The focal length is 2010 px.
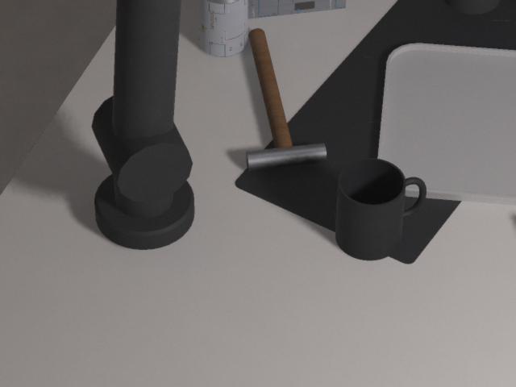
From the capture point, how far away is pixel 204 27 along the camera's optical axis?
294.2 centimetres

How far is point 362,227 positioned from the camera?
2.65m

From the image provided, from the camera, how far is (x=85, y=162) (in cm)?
281.7

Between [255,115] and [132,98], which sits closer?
[132,98]

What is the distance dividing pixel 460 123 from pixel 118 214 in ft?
1.72

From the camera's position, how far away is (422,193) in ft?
8.83

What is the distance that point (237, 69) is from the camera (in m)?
2.96

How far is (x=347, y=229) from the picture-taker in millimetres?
2664

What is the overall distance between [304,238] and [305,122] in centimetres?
22.7

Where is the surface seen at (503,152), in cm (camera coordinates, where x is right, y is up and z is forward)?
(34.6, 5.7, 283.1)

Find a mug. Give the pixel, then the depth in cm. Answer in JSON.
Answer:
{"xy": [372, 208], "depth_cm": 261.7}

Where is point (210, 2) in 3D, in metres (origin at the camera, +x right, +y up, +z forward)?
(-0.068, 0.275, 2.899)

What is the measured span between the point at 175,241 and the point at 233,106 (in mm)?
282

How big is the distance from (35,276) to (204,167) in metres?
0.30

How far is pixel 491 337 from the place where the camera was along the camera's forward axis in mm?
2598

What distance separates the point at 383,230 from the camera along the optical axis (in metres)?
2.65

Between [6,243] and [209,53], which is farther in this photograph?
[209,53]

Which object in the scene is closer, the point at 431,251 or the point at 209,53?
the point at 431,251
